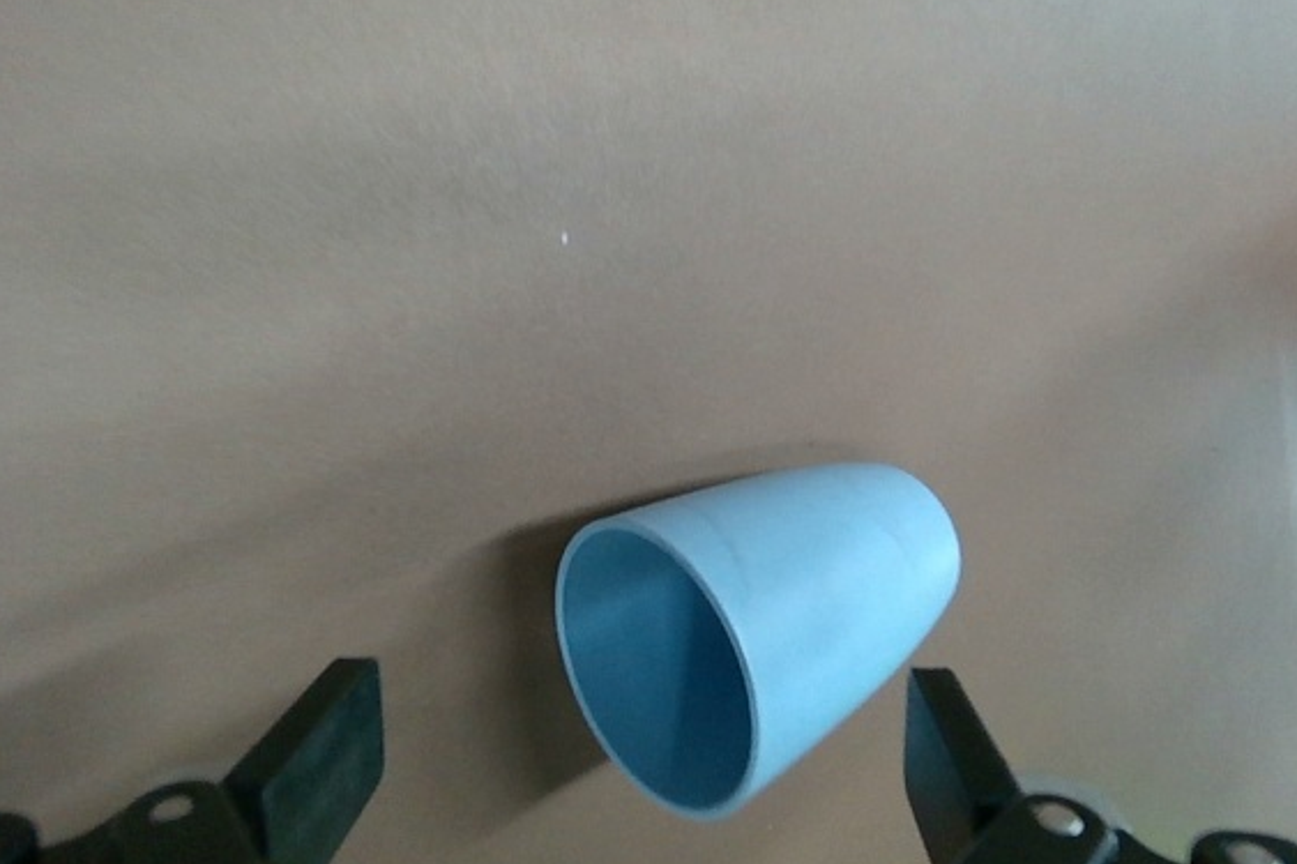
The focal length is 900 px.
Input: Measure the cup for me, longest side. I need it in centimetres.
Output: 11 centimeters
Input: How far should the jaws open to grab the cup? I need it in centimetres.
Output: 7 centimeters
Input: How far off is the cup from whoever took this picture? I need it in centimetres.
Output: 20 centimeters
